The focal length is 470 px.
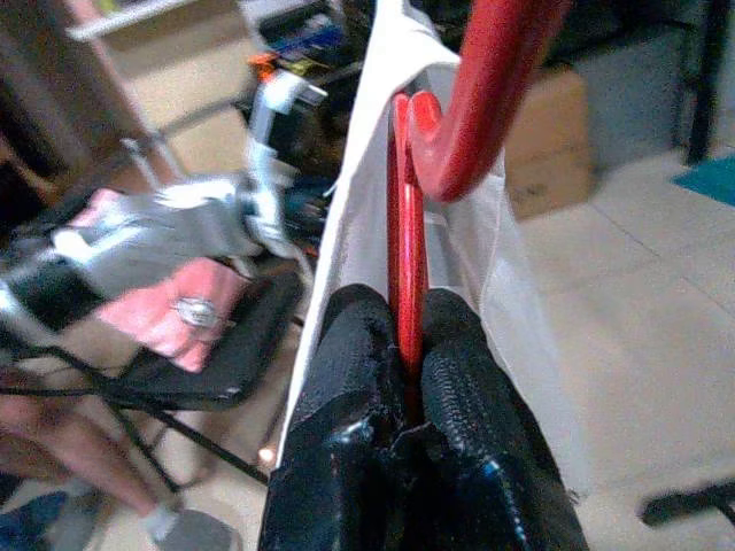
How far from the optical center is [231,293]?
3.407 feet

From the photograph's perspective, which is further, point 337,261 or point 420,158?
point 337,261

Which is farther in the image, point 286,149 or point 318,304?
point 286,149

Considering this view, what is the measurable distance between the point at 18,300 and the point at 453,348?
0.32 meters

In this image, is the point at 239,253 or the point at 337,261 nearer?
the point at 337,261

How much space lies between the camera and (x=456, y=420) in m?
0.06

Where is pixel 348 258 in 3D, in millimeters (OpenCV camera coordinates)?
(-5, -3, 106)

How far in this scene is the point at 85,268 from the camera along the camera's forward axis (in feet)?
0.98

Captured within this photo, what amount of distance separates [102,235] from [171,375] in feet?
2.39

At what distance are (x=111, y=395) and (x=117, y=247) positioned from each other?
785 millimetres

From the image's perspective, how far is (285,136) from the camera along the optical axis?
0.27 metres

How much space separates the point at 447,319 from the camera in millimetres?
78

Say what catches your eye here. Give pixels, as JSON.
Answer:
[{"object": "hanger", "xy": [405, 231]}]

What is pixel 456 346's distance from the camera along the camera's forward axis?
7.0 centimetres

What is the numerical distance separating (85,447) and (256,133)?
1183 mm

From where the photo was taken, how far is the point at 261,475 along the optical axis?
3.311 feet

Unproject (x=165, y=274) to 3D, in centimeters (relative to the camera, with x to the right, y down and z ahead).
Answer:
(-14.5, 0.3, 32.6)

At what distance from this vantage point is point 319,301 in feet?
0.32
